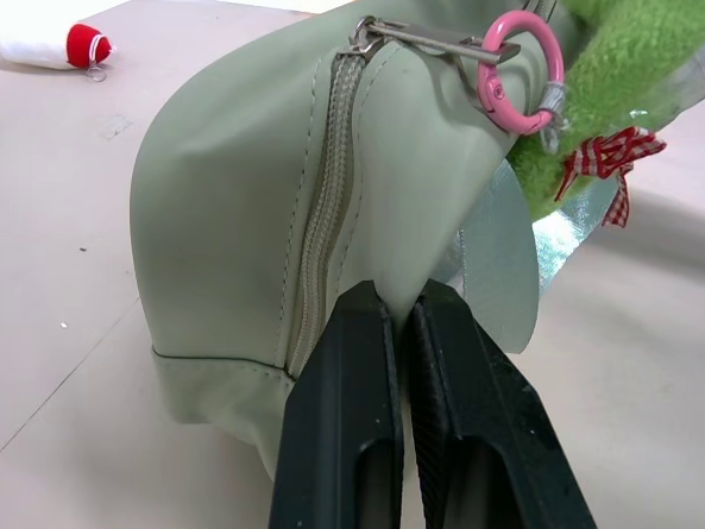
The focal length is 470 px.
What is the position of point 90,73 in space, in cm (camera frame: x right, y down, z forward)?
(-27.1, -20.0, 48.5)

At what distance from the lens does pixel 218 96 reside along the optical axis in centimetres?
10.6

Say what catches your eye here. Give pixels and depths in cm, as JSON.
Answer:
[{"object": "green plush keychain", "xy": [634, 67], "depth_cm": 9.2}]

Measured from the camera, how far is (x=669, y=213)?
33.4 centimetres

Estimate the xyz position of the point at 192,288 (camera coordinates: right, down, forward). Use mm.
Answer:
(-42, 6, 124)

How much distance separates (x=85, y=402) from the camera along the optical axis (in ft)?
0.709

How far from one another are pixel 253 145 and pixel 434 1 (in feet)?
0.172

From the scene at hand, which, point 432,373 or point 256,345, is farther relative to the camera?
point 256,345

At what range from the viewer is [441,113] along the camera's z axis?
0.085 metres

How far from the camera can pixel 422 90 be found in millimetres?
86

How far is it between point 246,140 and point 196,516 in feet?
0.502

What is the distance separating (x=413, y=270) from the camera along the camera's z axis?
0.267 feet

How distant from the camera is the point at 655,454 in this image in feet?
0.658

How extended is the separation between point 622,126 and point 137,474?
0.209 meters

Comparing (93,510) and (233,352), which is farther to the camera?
(93,510)

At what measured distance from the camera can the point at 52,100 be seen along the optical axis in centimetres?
43.9
